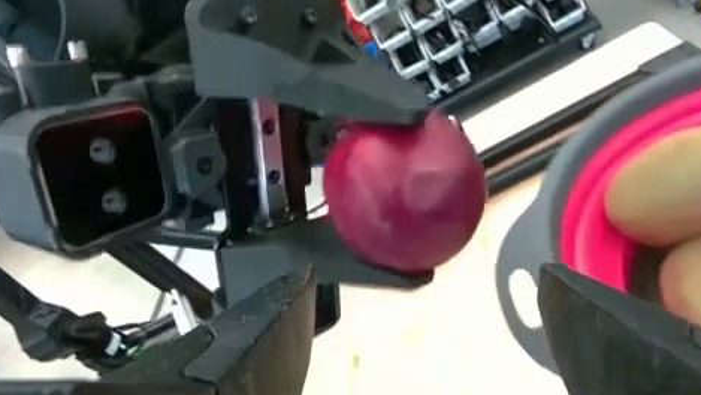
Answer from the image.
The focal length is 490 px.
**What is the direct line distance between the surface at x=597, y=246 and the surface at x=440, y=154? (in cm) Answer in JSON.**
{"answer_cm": 16.5}

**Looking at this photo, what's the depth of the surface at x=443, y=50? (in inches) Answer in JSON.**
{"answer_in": 85.8}

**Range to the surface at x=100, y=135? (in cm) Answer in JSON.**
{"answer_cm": 16.2}

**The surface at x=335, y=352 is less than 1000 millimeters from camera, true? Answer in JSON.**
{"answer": true}

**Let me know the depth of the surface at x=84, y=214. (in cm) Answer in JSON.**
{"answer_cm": 16.0}

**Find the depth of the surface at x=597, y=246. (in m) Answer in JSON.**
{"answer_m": 0.247}

